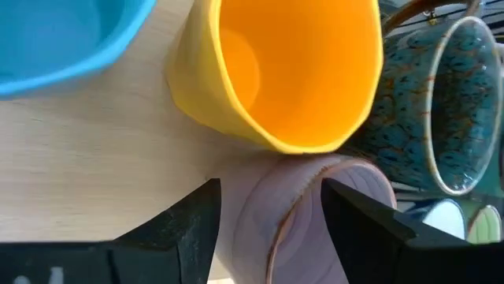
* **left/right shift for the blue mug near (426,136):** 8 cm right.
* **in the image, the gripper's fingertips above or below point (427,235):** Above.
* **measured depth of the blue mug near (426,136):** 12 cm.
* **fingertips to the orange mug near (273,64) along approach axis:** 8 cm.
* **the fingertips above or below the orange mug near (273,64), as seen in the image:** Below.
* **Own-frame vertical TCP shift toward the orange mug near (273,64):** Up.
